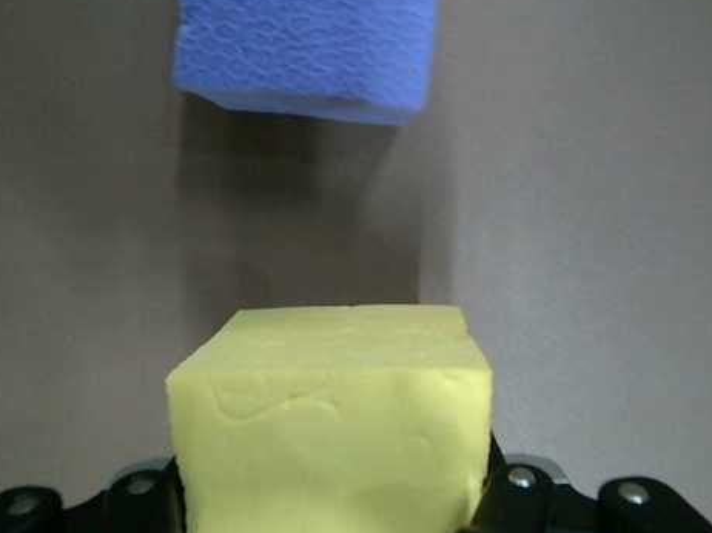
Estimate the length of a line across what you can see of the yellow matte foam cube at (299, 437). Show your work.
Real size ≈ 5.9 cm
Endpoints: (173, 437), (489, 437)
Apparent size = 489 - 173 = 316 px
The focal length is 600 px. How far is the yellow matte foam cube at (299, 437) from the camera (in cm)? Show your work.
Depth = focal length * real size / apparent size = 600 * 5.9 / 316 = 11.2 cm
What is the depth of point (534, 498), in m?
0.107
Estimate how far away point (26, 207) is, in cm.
19.8
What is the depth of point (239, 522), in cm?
11.0
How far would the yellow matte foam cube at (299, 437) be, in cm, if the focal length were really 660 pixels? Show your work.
Depth = focal length * real size / apparent size = 660 * 5.9 / 316 = 12.3 cm
